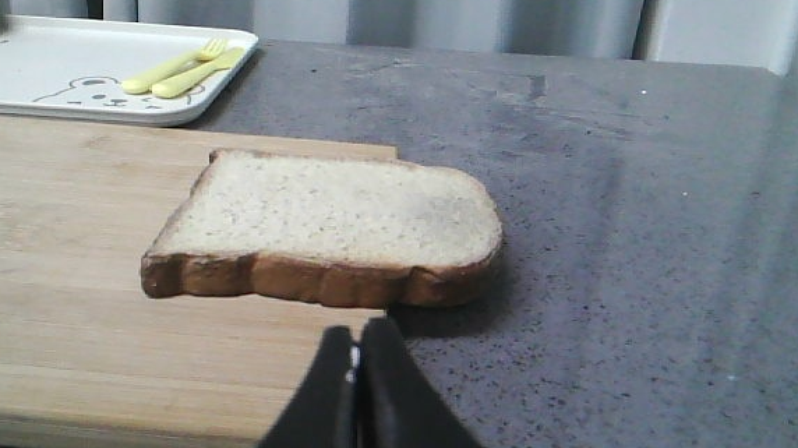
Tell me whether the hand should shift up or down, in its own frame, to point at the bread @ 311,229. Down
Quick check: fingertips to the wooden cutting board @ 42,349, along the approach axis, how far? 9.6 centimetres
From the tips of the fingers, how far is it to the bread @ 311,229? 16.2 centimetres
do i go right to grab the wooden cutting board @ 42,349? No
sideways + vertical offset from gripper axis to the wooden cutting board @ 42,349 Left 10.6 centimetres; down 6.0 centimetres
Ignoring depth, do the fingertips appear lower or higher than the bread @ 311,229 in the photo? Lower
